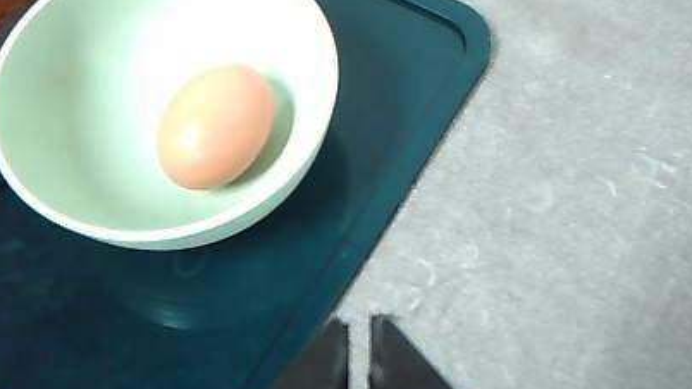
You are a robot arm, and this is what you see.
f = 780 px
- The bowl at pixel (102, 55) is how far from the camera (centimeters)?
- Somewhere near 34.1 centimeters.
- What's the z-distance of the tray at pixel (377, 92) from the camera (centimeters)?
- Somewhere near 36.4 centimeters.
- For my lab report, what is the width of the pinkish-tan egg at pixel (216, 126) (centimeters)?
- Maybe 5.6 centimeters.
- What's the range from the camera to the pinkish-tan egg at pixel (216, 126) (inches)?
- That's 12.1 inches.
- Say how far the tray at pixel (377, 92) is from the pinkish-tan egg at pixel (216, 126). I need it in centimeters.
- About 8.9 centimeters.
